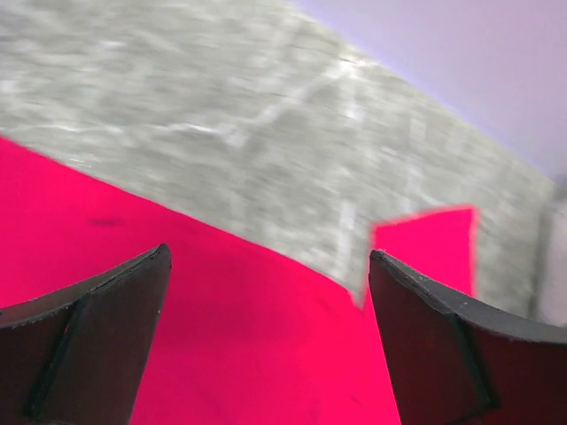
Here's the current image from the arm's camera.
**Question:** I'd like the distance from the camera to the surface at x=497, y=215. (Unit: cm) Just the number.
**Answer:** 51.4

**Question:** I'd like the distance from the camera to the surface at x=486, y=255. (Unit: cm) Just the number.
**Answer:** 49.9

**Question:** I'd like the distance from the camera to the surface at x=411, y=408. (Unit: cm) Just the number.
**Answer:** 10.0

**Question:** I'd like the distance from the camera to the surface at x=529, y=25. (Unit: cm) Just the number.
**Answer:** 30.9

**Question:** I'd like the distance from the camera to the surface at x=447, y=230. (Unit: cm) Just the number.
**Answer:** 45.5

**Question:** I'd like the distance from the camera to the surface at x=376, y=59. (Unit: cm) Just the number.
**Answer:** 40.1

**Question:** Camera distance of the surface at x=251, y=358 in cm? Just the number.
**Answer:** 31.8

